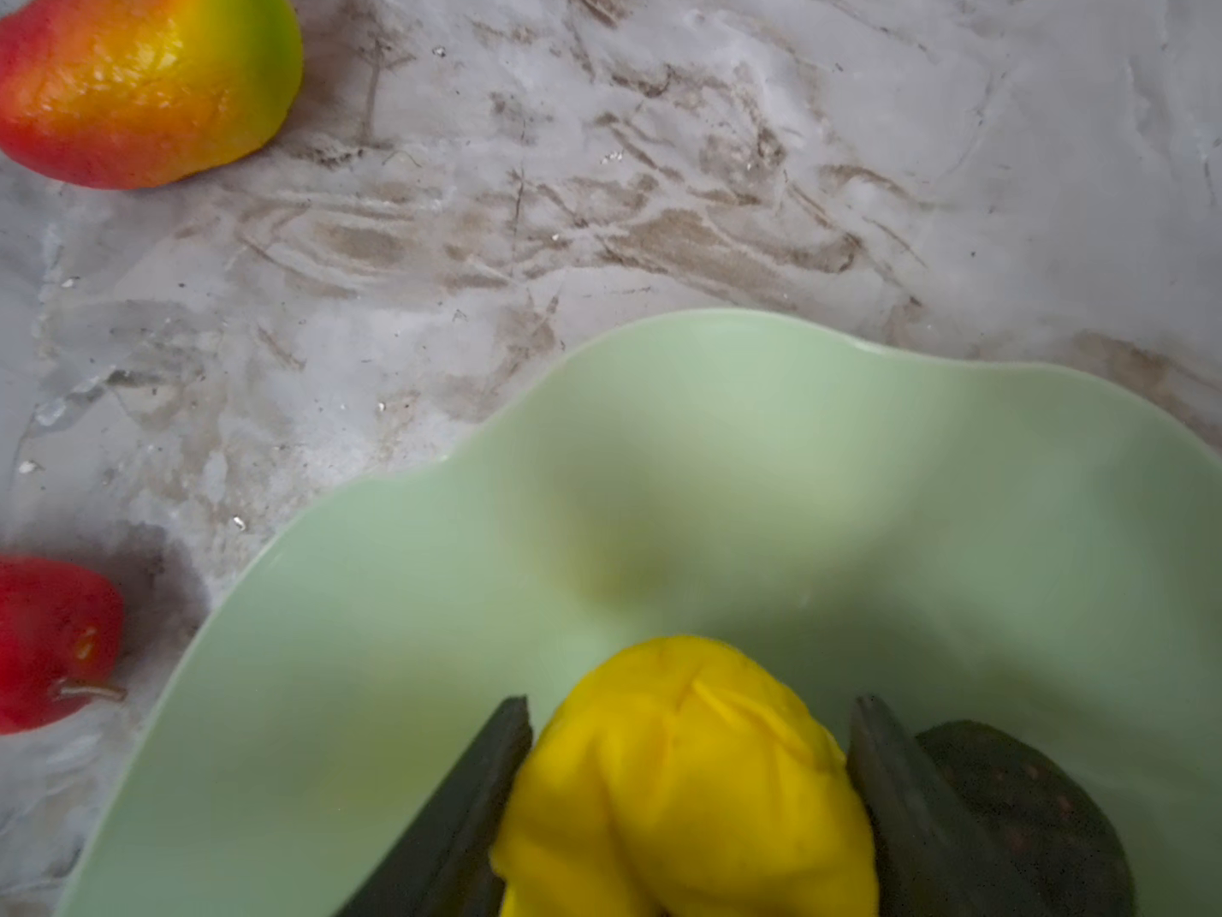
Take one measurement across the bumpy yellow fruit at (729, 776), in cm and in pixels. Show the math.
Actual span: about 4.5 cm
Opposite edges: (517, 776), (846, 776)
Span in the image = 846 - 517 = 329 px
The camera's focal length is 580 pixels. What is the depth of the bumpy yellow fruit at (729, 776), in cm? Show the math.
Depth = focal length * actual span / span in the image = 580 * 4.5 / 329 = 7.9 cm
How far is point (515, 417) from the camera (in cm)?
9.6
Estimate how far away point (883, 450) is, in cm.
10.5
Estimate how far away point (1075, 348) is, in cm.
15.4
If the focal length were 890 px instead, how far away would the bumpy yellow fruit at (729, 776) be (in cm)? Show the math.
Depth = focal length * actual span / span in the image = 890 * 4.5 / 329 = 12.2 cm
